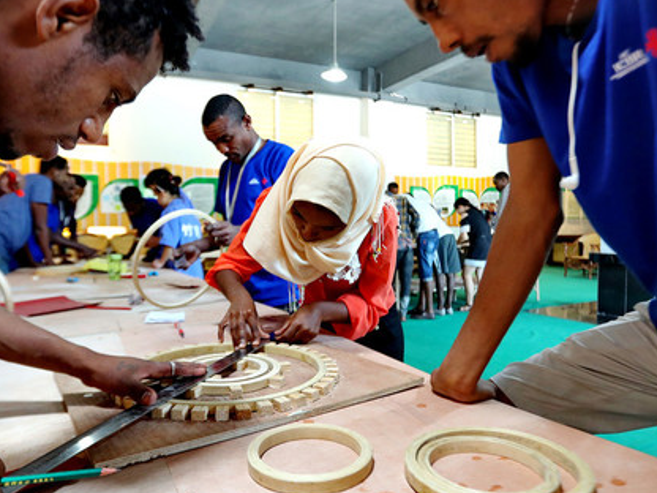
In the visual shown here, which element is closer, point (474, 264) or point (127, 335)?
point (127, 335)

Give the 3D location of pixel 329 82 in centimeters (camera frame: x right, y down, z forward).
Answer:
(0, -391, 1132)

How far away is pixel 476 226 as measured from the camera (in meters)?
8.61

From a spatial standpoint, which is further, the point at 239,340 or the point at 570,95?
the point at 239,340

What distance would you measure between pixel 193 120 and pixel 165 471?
32.0ft

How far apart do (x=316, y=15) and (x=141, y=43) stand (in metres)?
8.48

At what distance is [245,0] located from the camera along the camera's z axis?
795 cm

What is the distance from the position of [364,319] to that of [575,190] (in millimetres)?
1191

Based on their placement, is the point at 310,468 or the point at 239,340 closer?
the point at 310,468

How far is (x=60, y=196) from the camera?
613 cm

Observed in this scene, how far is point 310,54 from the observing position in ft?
34.7

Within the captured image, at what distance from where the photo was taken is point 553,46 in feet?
3.67

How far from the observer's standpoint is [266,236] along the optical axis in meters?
2.25

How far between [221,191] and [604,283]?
5145 mm

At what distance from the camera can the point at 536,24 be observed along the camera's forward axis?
1.04m

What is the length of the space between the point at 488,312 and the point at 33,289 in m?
3.43

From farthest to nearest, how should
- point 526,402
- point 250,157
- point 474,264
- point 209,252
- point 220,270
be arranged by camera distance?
1. point 474,264
2. point 209,252
3. point 250,157
4. point 220,270
5. point 526,402

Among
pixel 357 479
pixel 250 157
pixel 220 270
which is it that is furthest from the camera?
pixel 250 157

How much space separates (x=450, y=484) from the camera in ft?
2.71

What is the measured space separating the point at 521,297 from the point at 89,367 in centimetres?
119

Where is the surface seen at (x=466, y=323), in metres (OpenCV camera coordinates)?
(0.39, 0.21, 1.38)

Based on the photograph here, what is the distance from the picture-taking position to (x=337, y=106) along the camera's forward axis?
11.4 meters

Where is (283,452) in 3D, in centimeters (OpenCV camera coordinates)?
(-10, 44, 102)
